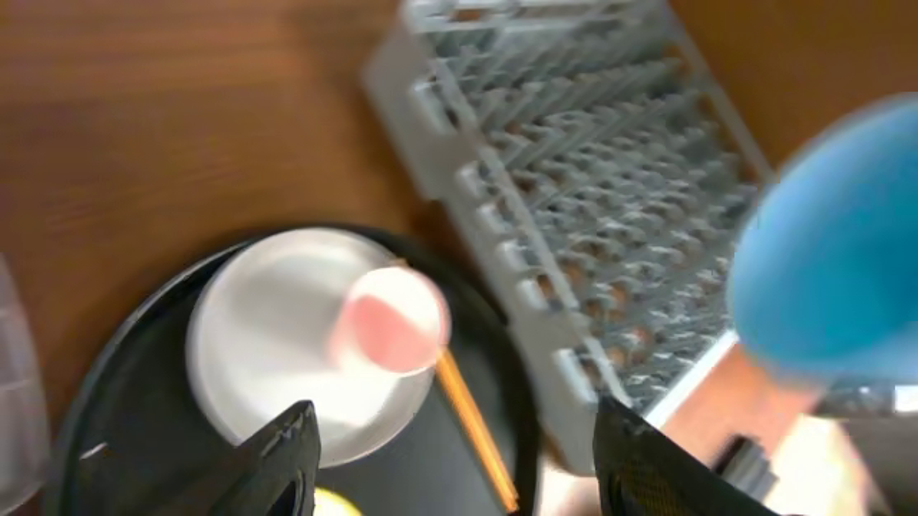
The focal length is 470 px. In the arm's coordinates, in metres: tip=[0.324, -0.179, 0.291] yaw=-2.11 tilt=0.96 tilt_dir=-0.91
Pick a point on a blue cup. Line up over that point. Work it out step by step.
Blue cup: pixel (831, 258)
Spot straight below the gripper: (267, 450)
Error right in the image ≈ 0.102 m
Error up in the image ≈ 0.046 m
Image right, in the arm's axes = (cos(yaw), sin(yaw)) = (cos(-2.11), sin(-2.11)) = (-0.513, -0.858)
Image up, in the arm's axes = (-sin(yaw), cos(yaw)) = (0.858, -0.513)
Move = error right × image right + error up × image up = 0.102 × (-0.513, -0.858) + 0.046 × (0.858, -0.513) = (-0.013, -0.111) m
New position = tip + move = (0.324, -0.179) + (-0.013, -0.111) = (0.311, -0.290) m
Distance to move = √((-0.013)² + (-0.111)²) = 0.112 m
Already lined up (within 0.02 m)? 0.112 ≥ 0.02, so no
